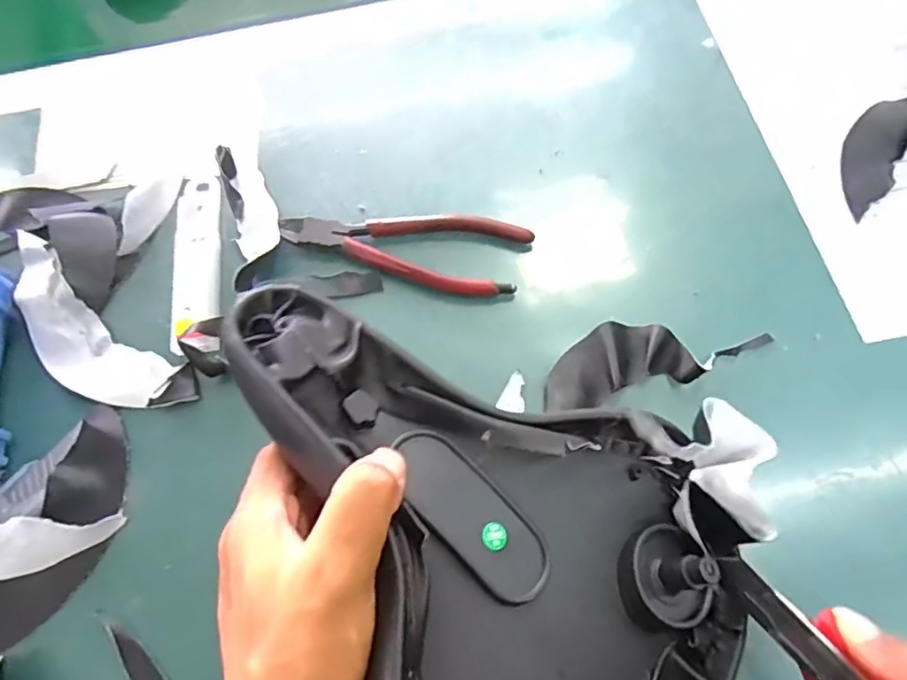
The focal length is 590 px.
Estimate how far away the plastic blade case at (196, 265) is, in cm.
36.3
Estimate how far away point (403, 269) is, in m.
0.361
